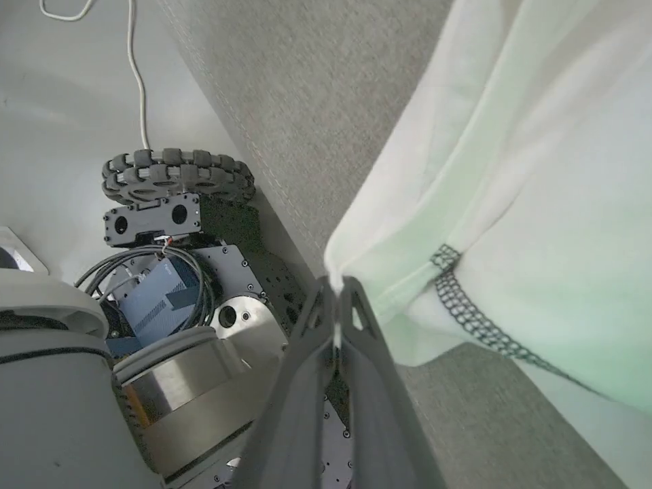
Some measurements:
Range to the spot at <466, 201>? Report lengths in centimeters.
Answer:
11.4cm
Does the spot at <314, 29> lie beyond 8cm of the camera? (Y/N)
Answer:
Y
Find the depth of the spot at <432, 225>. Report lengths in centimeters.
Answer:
11.3cm
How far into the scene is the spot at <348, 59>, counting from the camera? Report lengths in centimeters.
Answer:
14.4cm
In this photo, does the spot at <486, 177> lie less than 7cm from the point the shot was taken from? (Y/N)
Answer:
N
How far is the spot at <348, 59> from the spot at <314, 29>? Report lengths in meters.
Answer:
0.024m
